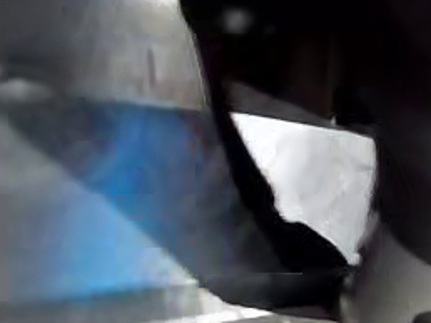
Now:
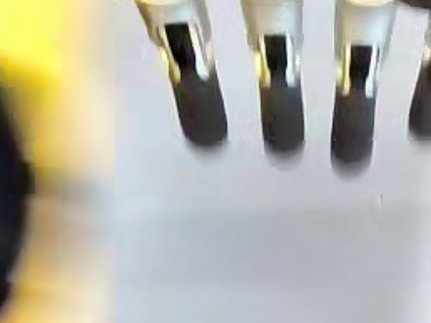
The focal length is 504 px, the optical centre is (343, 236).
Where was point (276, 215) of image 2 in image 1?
hidden
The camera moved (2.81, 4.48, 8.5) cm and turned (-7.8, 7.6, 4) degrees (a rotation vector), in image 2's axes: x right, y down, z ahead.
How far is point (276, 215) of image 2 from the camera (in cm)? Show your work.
Match in image 1: hidden, so can't triangulate
Depth ≈ 56.5 cm
